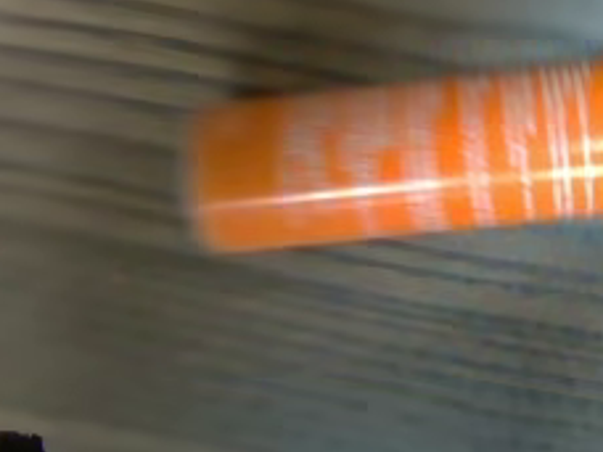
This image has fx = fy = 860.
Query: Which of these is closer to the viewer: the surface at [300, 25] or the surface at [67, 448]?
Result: The surface at [300, 25].
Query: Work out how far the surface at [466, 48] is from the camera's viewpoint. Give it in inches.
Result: 6.4 inches.
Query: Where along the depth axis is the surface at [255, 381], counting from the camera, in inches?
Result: 7.2 inches.
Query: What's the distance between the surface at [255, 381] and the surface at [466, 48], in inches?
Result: 3.2 inches.
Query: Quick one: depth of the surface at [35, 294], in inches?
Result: 7.6 inches.
